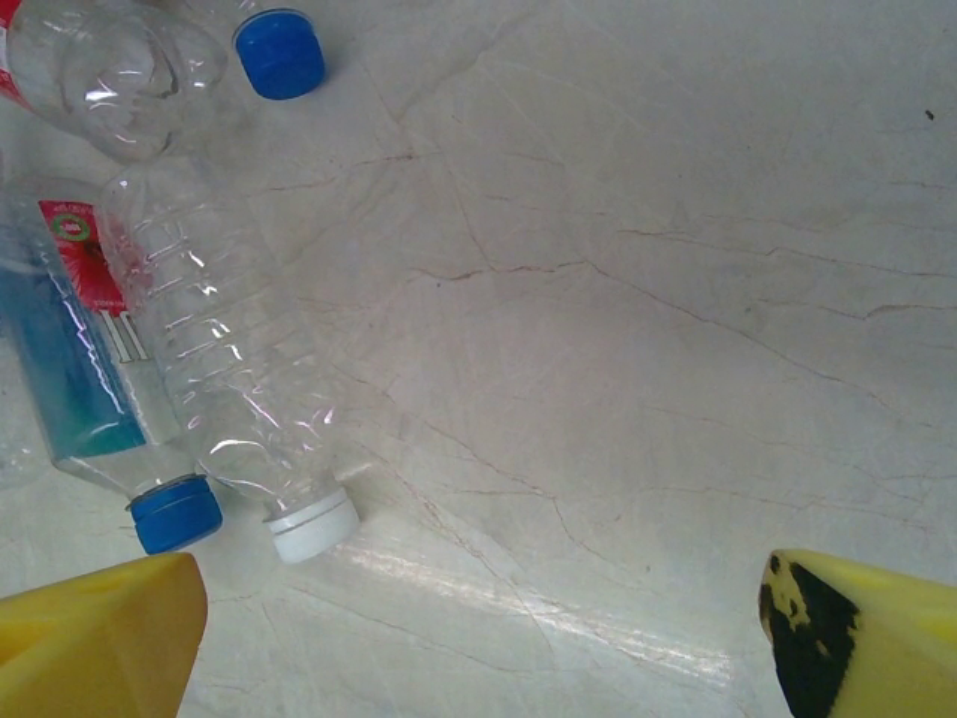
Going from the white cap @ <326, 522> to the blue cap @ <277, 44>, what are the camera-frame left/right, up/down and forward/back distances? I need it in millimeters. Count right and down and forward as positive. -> [-19, -177, 0]
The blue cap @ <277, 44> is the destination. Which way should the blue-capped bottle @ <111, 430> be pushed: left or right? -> right
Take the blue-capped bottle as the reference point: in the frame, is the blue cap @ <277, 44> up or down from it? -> up
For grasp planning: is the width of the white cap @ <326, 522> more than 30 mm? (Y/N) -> N
